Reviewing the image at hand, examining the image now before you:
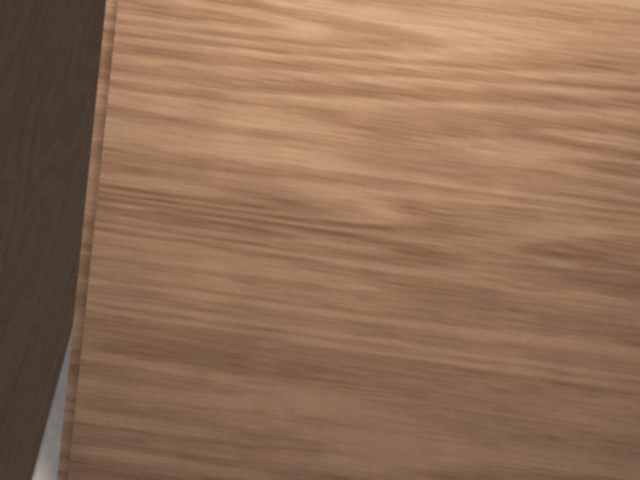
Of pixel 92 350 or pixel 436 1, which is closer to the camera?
pixel 436 1

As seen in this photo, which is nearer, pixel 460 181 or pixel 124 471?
pixel 460 181

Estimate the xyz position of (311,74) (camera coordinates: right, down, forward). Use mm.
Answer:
(-5, -103, 1735)

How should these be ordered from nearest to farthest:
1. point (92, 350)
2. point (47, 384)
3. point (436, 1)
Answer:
point (436, 1)
point (92, 350)
point (47, 384)

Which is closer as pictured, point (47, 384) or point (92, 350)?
point (92, 350)

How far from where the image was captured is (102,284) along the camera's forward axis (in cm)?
182.0

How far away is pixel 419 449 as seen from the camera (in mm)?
1867

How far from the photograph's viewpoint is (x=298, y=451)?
1875mm

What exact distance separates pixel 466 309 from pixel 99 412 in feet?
0.852

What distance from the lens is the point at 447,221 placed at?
1.780m

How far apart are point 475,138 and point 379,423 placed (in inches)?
8.80

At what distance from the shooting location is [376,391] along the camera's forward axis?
1847mm

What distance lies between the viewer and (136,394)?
6.104 ft

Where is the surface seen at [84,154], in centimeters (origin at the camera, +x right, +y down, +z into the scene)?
(-32.0, -11.6, 378.4)

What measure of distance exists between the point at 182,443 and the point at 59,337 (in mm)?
1518

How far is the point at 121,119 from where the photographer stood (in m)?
1.759

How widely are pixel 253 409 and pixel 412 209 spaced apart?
0.614 feet

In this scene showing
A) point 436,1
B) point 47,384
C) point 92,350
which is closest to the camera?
point 436,1

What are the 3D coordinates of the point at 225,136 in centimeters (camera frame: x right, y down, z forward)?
(-6.0, -6.5, 176.1)

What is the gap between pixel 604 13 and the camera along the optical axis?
1.702 m

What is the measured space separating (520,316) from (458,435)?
0.101m

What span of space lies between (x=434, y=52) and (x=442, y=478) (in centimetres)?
31.7

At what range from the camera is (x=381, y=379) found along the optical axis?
184.2 cm
